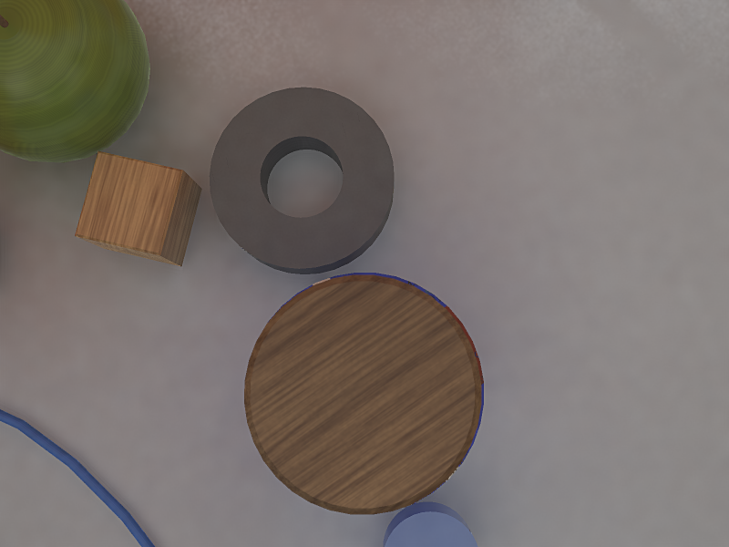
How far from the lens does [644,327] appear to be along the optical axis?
32.1cm

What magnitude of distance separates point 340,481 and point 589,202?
16.9 centimetres

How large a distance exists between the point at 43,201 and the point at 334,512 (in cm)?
17.3

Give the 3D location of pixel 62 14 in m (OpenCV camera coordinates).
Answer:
(-0.102, -0.087, 0.274)

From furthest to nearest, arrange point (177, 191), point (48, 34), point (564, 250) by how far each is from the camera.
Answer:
point (564, 250) > point (177, 191) > point (48, 34)

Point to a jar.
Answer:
(364, 393)

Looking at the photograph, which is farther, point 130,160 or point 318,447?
point 130,160

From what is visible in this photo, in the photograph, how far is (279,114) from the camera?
12.42 inches

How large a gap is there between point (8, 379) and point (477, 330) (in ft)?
0.617

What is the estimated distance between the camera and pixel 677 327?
321 millimetres

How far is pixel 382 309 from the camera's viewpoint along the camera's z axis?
8.74 inches

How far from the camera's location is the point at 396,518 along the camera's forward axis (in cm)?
30.7

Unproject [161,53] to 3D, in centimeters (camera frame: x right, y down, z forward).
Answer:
(-8.5, -9.2, 34.0)

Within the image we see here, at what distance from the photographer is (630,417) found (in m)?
0.317

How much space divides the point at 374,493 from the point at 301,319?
1.99 inches

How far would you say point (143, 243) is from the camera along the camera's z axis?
0.974 feet

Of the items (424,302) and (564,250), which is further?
(564,250)

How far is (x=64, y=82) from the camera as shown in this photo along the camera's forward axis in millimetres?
276
